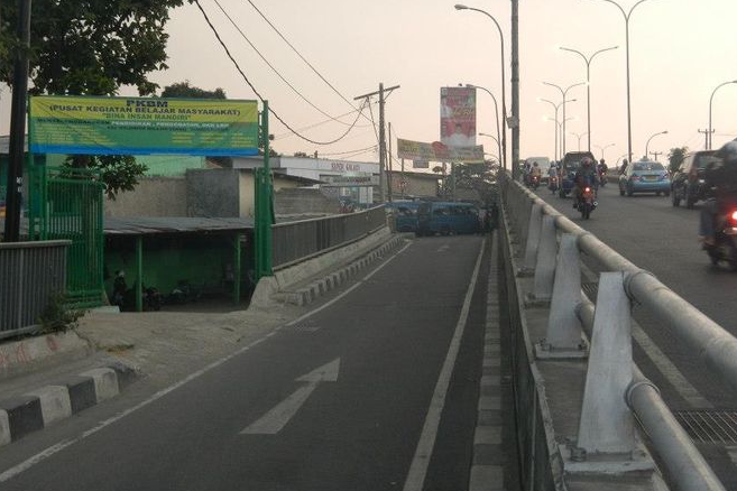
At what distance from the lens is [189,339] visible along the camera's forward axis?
14.4 metres

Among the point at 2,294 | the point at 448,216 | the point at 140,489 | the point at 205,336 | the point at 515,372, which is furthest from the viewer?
the point at 448,216

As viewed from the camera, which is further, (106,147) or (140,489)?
(106,147)

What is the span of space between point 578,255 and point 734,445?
1454 mm

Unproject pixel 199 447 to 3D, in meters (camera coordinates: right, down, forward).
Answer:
(-1.32, 1.58, 7.95)

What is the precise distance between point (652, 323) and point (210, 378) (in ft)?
16.3

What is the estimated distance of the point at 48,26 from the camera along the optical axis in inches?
704

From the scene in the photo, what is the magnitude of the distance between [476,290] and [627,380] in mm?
18943

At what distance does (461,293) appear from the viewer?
22.1 m

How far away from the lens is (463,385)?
10986 millimetres

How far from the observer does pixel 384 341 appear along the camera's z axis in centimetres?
1463

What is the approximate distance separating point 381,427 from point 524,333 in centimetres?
226

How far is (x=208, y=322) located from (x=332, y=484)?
9.67 meters

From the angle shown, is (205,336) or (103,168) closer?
(205,336)

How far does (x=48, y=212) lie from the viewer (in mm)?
15749

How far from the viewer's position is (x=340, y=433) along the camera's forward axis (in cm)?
853

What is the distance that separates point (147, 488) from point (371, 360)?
626 cm

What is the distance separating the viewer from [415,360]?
12.8m

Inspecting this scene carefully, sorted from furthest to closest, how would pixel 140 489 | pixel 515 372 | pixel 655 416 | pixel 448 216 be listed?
pixel 448 216 > pixel 515 372 > pixel 140 489 > pixel 655 416

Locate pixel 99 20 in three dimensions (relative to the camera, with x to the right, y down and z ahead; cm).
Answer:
(-493, -412, 1868)

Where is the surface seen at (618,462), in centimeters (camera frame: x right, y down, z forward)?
(89, 77, 363)

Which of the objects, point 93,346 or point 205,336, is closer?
point 93,346

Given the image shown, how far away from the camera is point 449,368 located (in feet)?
39.9
